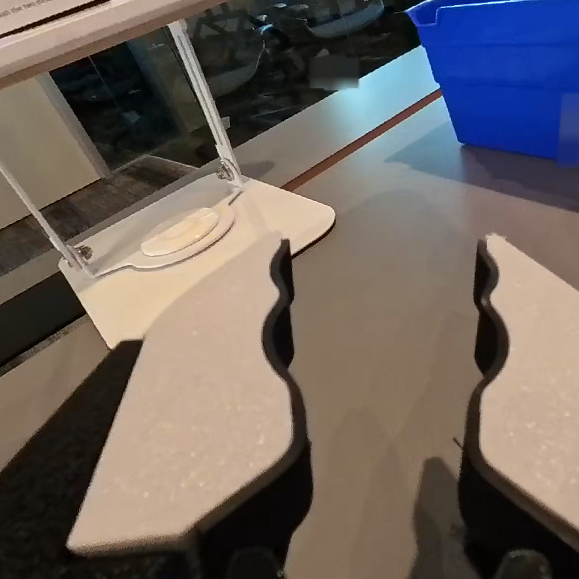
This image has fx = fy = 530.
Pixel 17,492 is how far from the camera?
7.5 centimetres, roughly.

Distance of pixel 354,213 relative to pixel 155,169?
Approximately 336.9 centimetres.

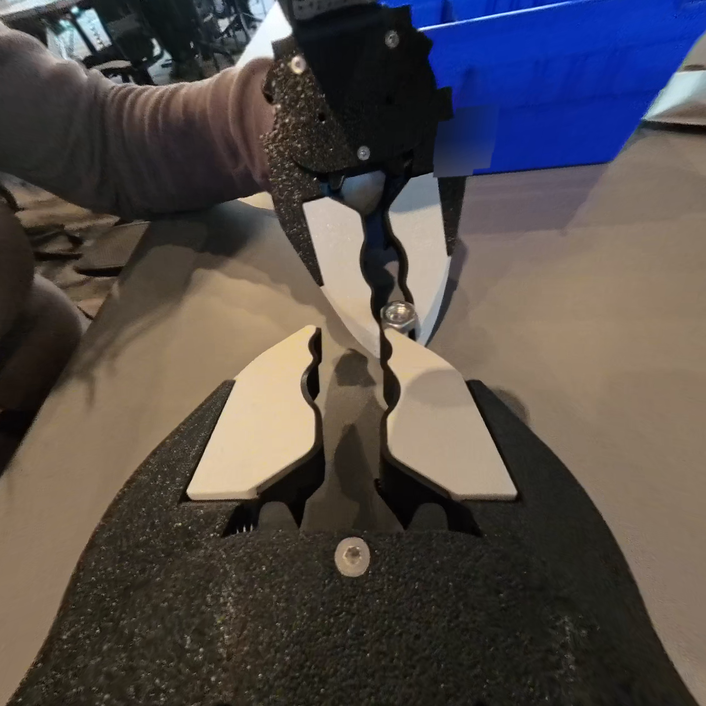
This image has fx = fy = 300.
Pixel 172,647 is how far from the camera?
4.0 centimetres, roughly.

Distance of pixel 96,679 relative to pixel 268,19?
Approximately 112.7 centimetres.

